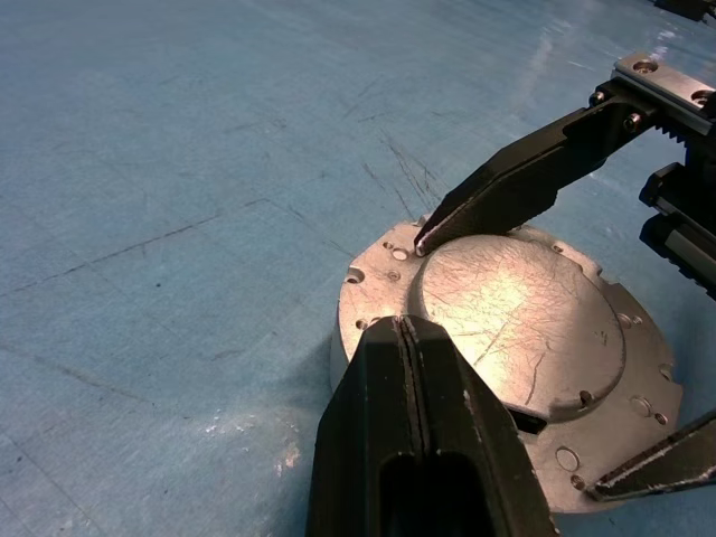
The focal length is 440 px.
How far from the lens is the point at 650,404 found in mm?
103

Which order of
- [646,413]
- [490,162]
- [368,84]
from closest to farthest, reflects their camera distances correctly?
[646,413], [490,162], [368,84]

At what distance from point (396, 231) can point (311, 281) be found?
0.041 metres

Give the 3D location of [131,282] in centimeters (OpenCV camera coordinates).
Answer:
(-7.4, 0.3, 14.2)

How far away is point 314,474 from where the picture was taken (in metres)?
0.065

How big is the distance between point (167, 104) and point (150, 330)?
129 mm

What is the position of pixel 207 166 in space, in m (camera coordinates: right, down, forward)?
(-0.065, -0.046, 0.187)

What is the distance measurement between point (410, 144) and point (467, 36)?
0.659ft

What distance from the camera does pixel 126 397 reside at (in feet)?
0.386

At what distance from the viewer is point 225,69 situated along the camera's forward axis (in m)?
0.242

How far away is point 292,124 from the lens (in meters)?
0.222

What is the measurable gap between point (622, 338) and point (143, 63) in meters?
0.250

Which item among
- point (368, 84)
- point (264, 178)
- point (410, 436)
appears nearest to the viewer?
point (410, 436)

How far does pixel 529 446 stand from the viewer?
0.295ft

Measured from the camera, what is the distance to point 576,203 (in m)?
0.233

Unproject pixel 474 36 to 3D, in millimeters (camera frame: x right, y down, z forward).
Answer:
(99, -207, 377)

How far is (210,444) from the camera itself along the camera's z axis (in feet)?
0.377

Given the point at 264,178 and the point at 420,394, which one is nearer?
the point at 420,394

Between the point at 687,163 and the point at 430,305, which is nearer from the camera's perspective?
the point at 430,305

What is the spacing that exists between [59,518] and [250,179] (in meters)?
0.133

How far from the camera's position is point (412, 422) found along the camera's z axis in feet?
0.215

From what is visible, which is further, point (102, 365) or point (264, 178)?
point (264, 178)

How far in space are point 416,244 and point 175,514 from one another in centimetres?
9.3
